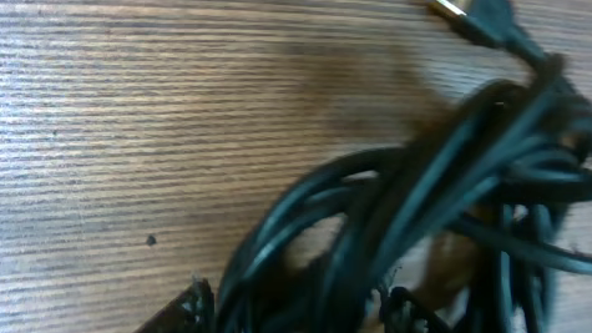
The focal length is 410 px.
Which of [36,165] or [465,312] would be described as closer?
[36,165]

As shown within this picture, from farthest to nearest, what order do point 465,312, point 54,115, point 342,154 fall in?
point 465,312, point 342,154, point 54,115

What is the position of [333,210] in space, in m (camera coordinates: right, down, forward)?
(0.011, 0.012, 0.115)

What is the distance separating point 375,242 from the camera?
86 millimetres

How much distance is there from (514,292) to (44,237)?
14.5 centimetres

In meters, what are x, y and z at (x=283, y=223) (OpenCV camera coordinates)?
(-0.003, 0.016, 0.113)

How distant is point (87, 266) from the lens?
11.0 cm

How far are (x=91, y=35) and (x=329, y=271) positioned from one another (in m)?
0.08

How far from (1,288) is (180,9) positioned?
0.279 feet

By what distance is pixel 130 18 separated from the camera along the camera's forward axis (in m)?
0.10

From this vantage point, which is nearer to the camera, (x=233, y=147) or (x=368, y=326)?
(x=233, y=147)

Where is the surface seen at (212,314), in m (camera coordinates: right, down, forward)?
(-0.020, 0.035, 0.097)

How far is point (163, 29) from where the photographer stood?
10.5cm

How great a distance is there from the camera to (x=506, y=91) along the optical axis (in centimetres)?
9.1

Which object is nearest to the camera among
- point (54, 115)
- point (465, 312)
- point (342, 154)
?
point (54, 115)

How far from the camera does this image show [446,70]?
0.13 m

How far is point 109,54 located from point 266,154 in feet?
0.16

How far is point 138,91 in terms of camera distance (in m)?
0.11

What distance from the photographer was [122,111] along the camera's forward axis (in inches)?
4.16

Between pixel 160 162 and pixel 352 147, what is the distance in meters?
0.06

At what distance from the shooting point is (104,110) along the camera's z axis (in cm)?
10.4

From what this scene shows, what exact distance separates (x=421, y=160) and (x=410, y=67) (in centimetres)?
5.1

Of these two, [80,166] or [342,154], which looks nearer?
[80,166]
